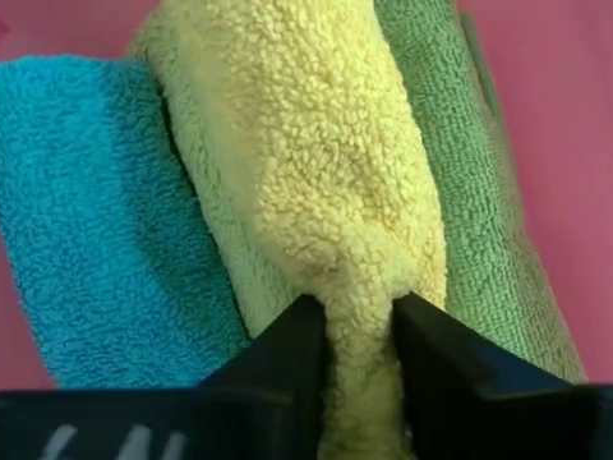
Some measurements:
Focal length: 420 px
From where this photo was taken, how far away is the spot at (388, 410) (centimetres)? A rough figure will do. The camera is 8 centimetres from the spot at (388, 410).
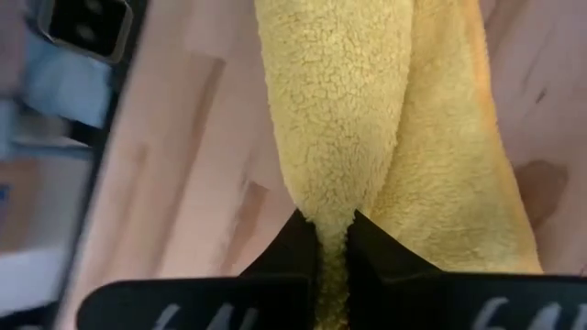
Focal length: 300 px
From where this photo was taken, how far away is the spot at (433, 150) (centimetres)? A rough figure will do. The camera is 11 centimetres from the spot at (433, 150).
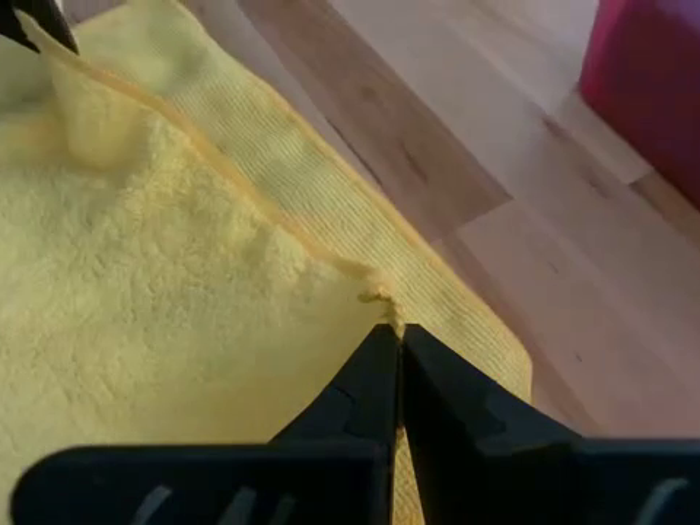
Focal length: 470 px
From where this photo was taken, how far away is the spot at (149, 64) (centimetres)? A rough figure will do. The camera is 22 centimetres from the spot at (149, 64).
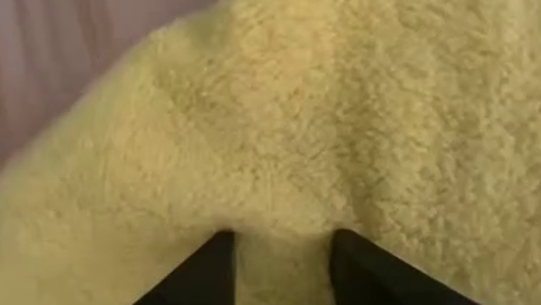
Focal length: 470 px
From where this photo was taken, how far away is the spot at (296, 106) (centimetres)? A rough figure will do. The camera is 11 centimetres from the spot at (296, 106).
